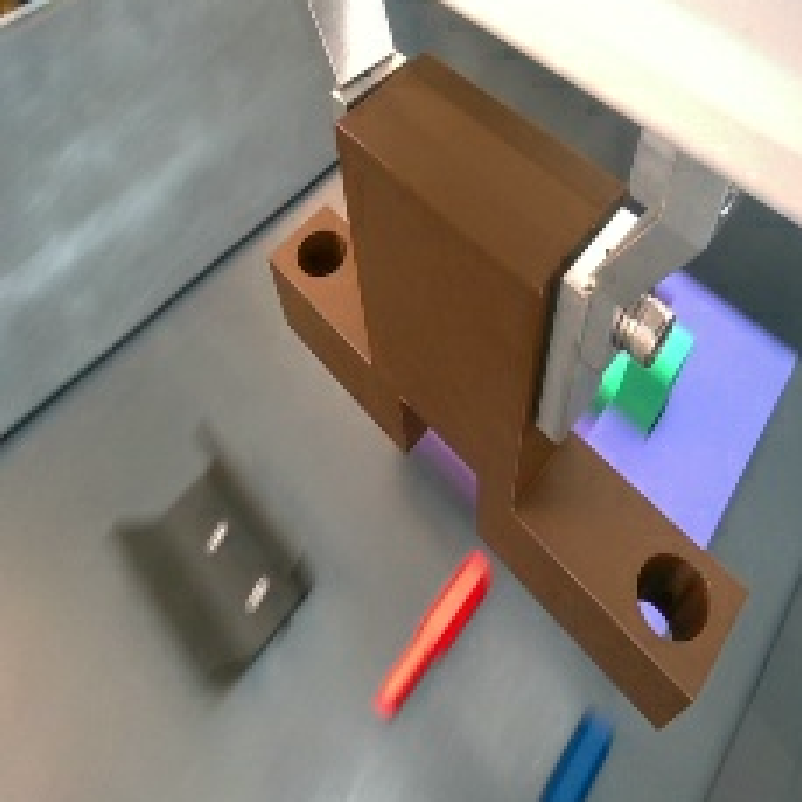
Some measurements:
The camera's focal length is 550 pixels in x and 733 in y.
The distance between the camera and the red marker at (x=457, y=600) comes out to 38.8 cm.
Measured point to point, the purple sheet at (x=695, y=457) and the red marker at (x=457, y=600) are 19.2 cm apart.
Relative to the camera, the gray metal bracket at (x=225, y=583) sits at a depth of 40.6 cm.
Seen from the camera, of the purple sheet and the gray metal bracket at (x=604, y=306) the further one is the purple sheet.
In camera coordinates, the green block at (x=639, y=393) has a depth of 39.0 cm.
